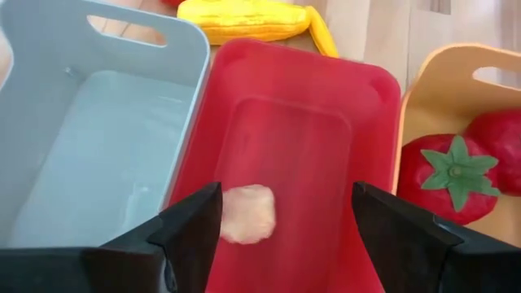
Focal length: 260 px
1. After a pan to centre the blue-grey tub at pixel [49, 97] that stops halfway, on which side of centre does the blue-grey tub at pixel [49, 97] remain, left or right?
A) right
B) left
B)
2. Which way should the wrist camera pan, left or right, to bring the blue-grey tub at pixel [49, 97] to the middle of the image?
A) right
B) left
B)
